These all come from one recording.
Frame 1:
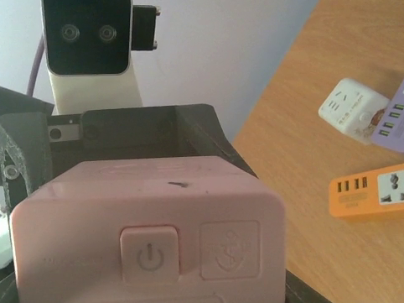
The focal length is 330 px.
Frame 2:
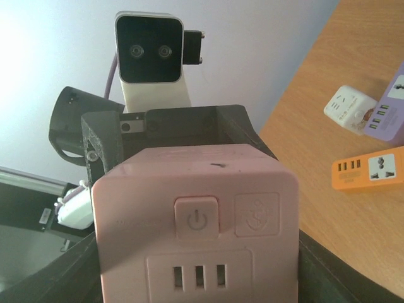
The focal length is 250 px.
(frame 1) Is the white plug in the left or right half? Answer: right
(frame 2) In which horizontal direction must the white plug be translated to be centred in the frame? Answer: left
